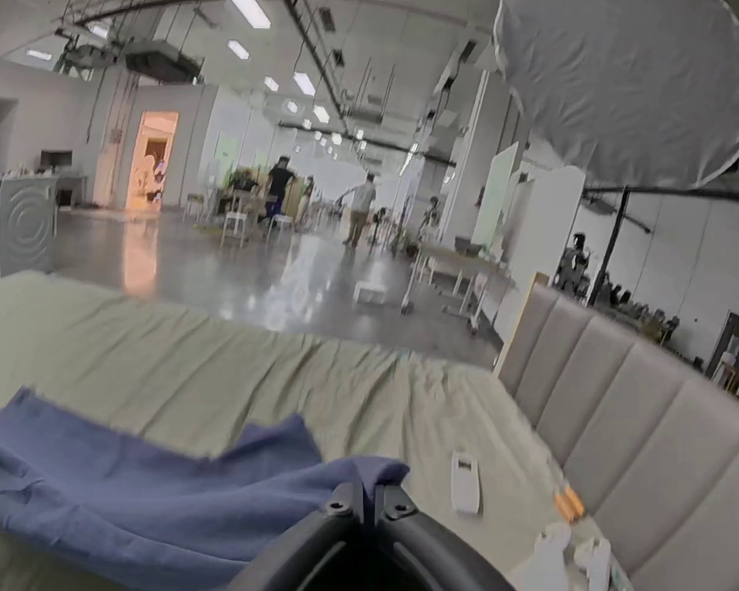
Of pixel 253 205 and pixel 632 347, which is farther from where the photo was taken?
pixel 253 205

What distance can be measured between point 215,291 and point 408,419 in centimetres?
250.2

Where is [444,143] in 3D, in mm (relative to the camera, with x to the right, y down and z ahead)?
(1639, -3409, 7045)

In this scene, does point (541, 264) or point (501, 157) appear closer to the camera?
point (541, 264)

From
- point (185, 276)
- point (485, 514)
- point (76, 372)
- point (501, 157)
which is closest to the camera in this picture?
point (485, 514)

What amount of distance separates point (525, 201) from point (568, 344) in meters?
3.216

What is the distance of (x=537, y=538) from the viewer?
419 millimetres

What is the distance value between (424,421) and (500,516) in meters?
0.288

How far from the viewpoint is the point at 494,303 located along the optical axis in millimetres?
3608

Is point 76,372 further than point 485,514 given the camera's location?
Yes

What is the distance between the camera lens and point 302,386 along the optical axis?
743 millimetres

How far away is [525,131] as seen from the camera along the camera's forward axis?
5.368 metres

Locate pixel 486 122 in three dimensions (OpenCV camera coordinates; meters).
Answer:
(2.040, -3.111, 5.366)

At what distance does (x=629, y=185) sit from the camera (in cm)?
88.0

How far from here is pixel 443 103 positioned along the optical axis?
652.0cm

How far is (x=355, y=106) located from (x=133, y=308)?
7815mm

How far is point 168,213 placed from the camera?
20.139 feet

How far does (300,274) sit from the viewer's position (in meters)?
3.904

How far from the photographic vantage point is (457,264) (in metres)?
3.391

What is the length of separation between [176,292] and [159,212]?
15.872ft

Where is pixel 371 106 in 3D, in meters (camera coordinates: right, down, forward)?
(0.044, -4.454, 7.256)

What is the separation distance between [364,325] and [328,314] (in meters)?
0.313

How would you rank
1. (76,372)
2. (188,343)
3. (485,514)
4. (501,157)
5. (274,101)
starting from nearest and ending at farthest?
(485,514) → (76,372) → (188,343) → (501,157) → (274,101)
